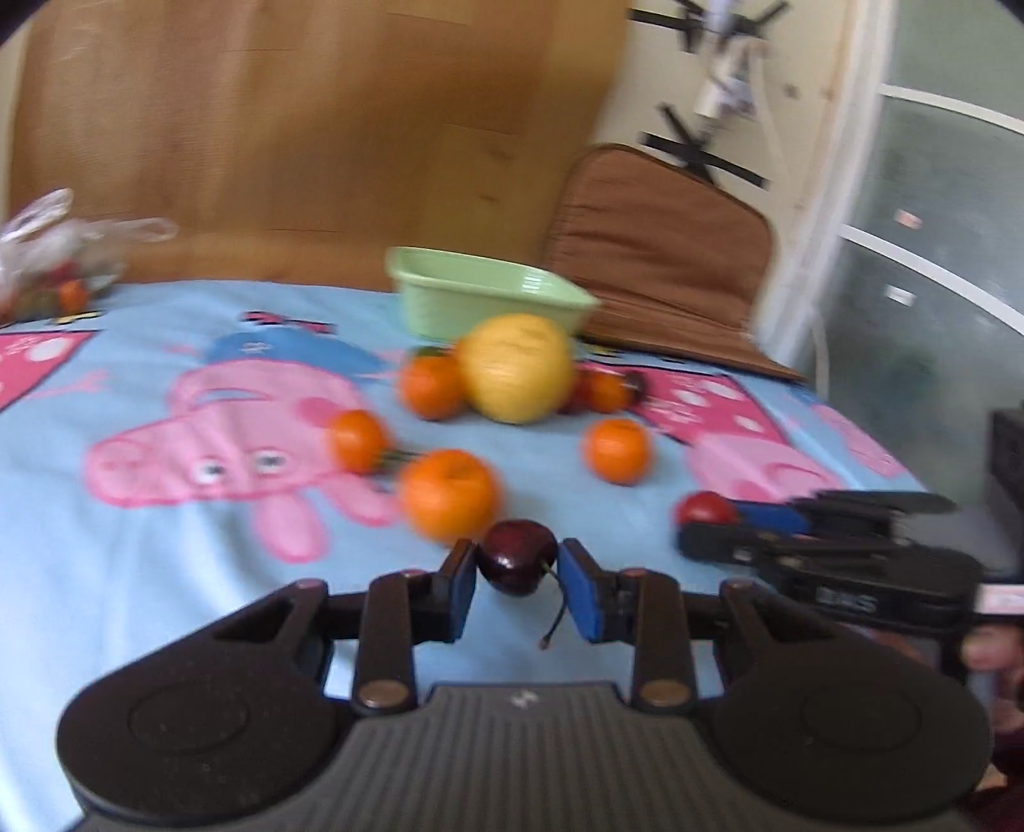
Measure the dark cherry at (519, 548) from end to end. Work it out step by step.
Actual size ≈ 2.5 cm
Endpoints: (493, 586), (538, 523)
Size in pixels = √((538 − 493)² + (586 − 523)²) = 77 px
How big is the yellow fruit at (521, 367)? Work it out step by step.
Actual size ≈ 6.4 cm
Endpoints: (464, 379), (572, 357)
Size in pixels = √((572 − 464)² + (379 − 357)²) = 110 px
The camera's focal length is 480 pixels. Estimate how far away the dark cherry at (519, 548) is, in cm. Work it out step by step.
Distance from the camera = focal length × actual size ÷ size in pixels = 480 × 2.5 ÷ 77 = 15.6 cm
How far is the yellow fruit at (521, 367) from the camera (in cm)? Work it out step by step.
Distance from the camera = focal length × actual size ÷ size in pixels = 480 × 6.4 ÷ 110 = 27.9 cm
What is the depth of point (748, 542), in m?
0.18
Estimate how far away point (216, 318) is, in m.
0.32
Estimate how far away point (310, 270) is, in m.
0.47
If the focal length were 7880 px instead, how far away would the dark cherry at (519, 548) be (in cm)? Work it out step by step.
Distance from the camera = focal length × actual size ÷ size in pixels = 7880 × 2.5 ÷ 77 = 255.8 cm
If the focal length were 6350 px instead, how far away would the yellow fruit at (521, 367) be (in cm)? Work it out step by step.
Distance from the camera = focal length × actual size ÷ size in pixels = 6350 × 6.4 ÷ 110 = 369.5 cm
